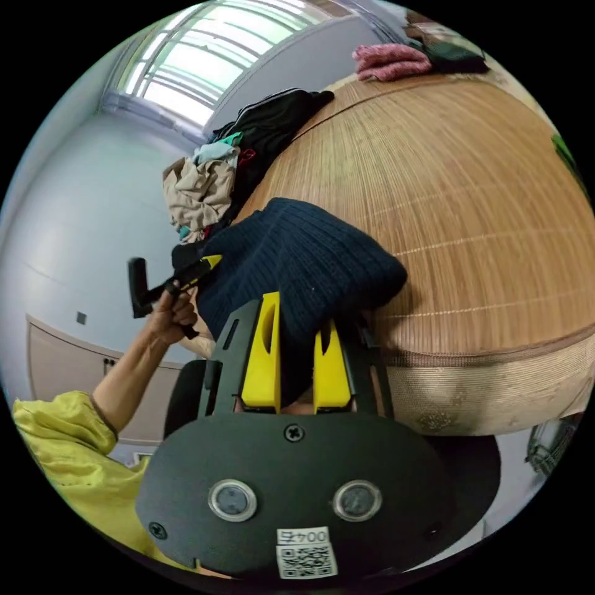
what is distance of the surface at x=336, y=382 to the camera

roughly 66 mm

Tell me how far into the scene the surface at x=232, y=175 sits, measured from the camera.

roughly 536 mm

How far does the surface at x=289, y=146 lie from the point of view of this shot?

roughly 538 mm

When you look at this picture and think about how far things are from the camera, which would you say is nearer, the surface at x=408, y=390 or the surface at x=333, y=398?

the surface at x=333, y=398

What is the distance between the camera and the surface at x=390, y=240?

roughly 186 mm

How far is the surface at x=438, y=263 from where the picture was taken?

roughly 140 mm

